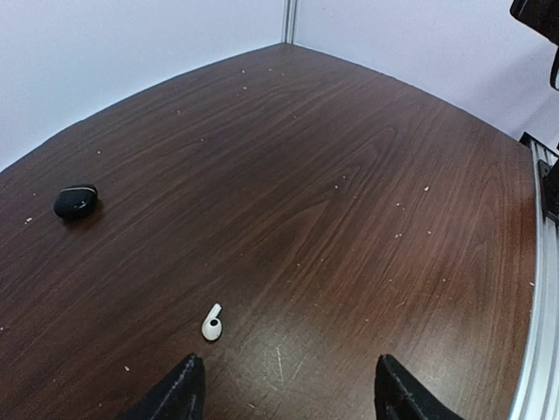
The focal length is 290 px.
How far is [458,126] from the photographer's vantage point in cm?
49.4

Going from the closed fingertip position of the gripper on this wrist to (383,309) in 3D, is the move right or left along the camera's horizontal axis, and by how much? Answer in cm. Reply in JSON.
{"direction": "right", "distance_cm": 8.2}

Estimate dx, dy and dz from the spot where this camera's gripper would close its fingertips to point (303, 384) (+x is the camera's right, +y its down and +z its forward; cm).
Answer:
(1.1, 6.9, 10.1)

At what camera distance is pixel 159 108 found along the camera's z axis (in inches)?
17.29

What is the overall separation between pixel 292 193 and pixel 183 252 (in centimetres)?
13.3

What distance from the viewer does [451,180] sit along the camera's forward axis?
14.64 inches

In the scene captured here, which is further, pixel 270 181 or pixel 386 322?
pixel 270 181

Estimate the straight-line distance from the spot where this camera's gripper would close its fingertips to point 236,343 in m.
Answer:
0.132

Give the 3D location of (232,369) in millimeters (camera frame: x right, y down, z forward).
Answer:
(-40, 112, 197)

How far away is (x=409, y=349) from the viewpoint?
215 millimetres

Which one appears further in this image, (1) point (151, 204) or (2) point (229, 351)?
(1) point (151, 204)

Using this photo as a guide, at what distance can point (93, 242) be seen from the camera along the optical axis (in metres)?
0.257

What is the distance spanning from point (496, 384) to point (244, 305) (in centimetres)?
24.0

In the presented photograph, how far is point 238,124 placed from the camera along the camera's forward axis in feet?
1.353

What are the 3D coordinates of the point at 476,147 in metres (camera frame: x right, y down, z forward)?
(0.343, -0.129, 0.448)

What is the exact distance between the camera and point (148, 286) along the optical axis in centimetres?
23.5

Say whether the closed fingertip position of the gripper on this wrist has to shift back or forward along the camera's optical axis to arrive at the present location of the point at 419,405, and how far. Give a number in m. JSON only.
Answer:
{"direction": "back", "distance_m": 0.033}

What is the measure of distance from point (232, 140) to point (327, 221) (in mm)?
179

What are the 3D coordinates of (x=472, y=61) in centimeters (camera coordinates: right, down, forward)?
(42.5, -36.0, 51.9)

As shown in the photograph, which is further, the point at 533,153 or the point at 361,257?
the point at 533,153

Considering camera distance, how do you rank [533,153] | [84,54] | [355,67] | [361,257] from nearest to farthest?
[361,257]
[84,54]
[533,153]
[355,67]

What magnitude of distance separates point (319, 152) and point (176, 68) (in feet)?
1.332

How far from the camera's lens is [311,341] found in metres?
0.217

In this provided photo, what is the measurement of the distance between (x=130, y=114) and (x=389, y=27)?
2.041 feet

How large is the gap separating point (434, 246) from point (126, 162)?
1.271 ft

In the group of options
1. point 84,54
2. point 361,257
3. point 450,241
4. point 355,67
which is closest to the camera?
point 361,257

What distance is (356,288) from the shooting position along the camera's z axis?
0.827ft
